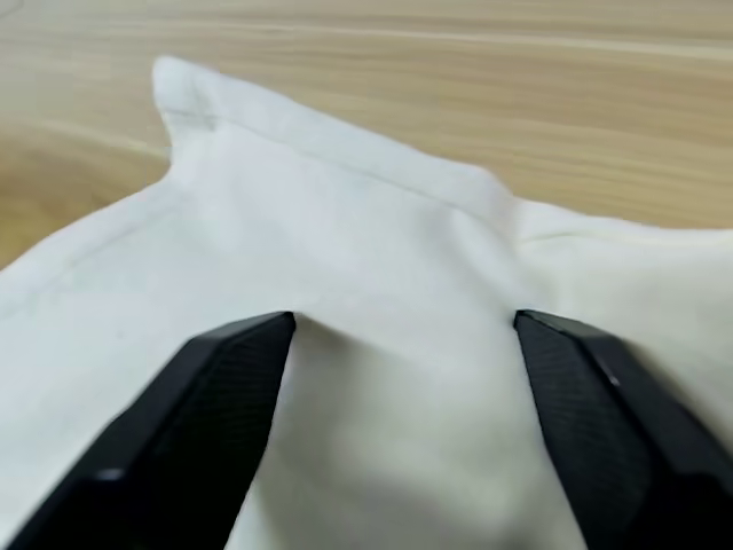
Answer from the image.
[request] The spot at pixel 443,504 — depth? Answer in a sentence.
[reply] The camera is separated from the spot at pixel 443,504 by 8.0 centimetres.
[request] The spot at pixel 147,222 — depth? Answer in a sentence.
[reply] The camera is separated from the spot at pixel 147,222 by 13.0 centimetres.
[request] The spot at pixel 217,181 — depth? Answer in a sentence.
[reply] The camera is separated from the spot at pixel 217,181 by 13.3 centimetres.
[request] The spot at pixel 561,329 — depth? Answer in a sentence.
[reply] The camera is separated from the spot at pixel 561,329 by 7.4 centimetres.
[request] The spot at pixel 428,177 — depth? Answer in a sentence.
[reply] The camera is separated from the spot at pixel 428,177 by 11.9 centimetres.
